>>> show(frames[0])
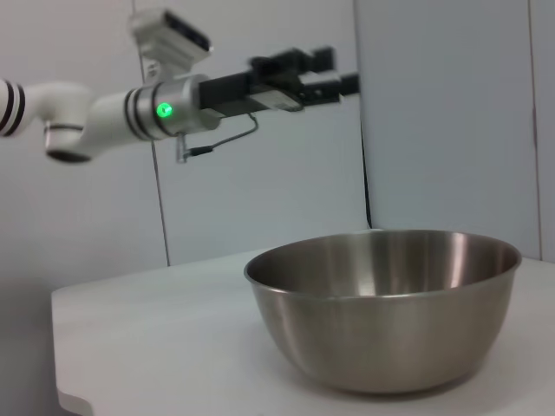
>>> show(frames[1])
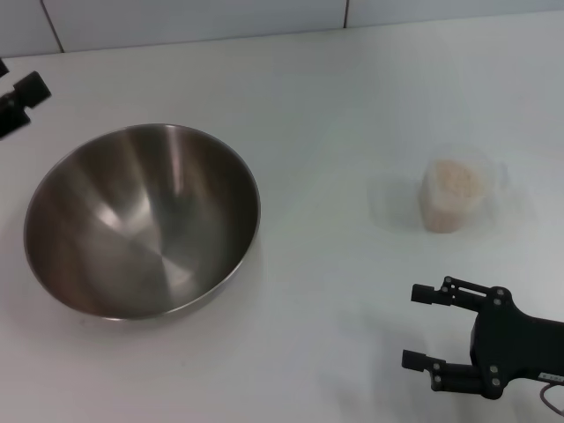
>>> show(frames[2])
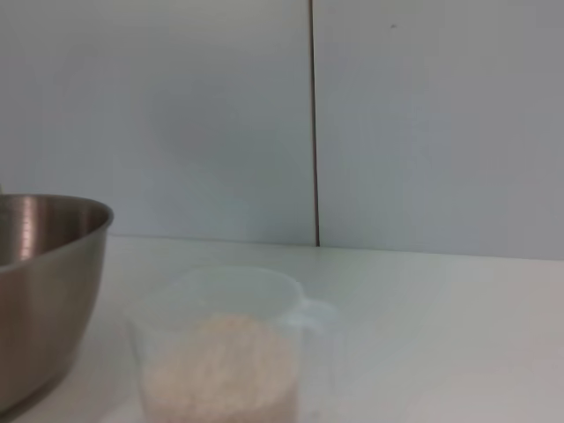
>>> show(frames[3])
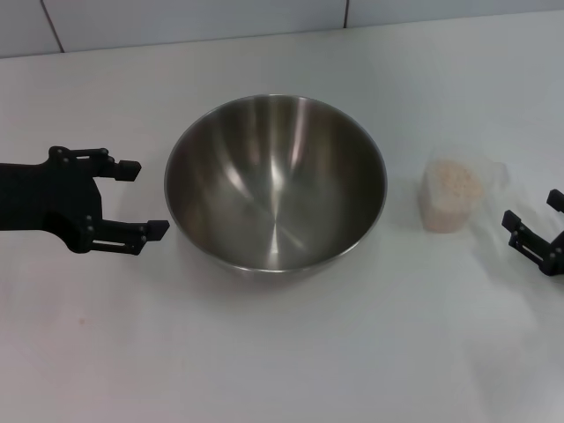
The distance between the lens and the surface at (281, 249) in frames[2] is 56.9 cm.
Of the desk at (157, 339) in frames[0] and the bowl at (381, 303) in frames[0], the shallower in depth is the bowl.
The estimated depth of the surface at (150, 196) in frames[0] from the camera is 87.7 cm.
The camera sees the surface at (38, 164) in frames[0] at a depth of 80.3 cm.
